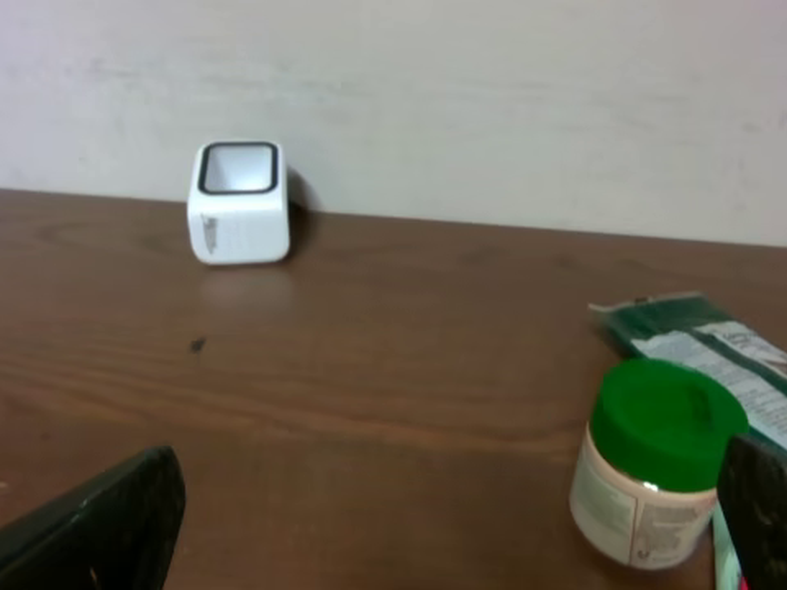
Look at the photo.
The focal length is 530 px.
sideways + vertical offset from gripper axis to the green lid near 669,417 Right 3.9 in, then down 3.0 in.
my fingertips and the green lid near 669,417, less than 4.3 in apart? No.
